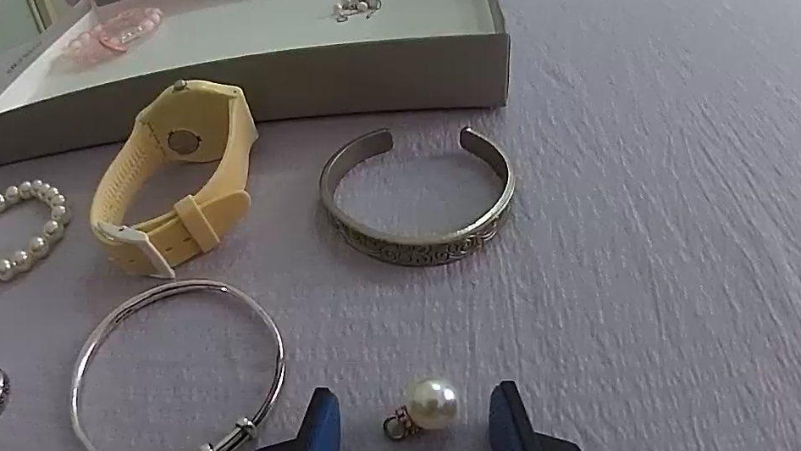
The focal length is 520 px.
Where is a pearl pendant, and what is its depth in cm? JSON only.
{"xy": [433, 401], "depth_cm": 12.1}
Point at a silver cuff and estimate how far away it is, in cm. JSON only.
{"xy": [390, 248], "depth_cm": 15.9}
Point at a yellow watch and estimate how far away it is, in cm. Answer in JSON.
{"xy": [193, 122], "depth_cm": 18.7}
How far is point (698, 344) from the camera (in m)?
0.135
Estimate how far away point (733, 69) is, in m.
0.241
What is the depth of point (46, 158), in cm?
22.7
